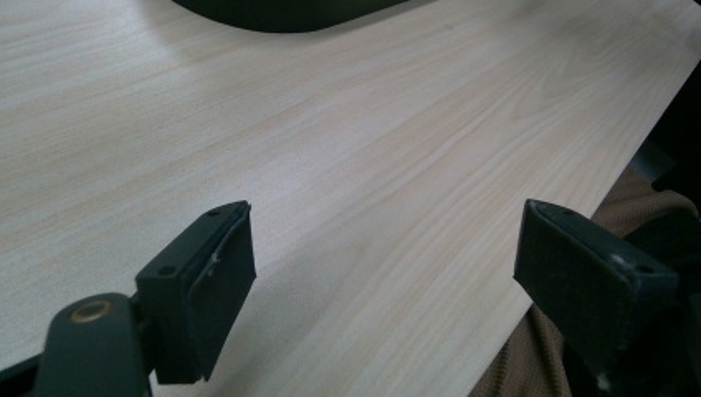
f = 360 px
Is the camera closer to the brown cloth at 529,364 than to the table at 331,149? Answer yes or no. no
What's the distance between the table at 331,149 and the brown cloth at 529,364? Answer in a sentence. As the crow flies, the table at 331,149 to the brown cloth at 529,364 is 17.7 cm.
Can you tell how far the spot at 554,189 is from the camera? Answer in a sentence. The range from the camera to the spot at 554,189 is 20.8 cm.
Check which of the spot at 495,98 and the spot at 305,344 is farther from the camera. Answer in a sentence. Of the spot at 495,98 and the spot at 305,344, the one with the larger depth is the spot at 495,98.
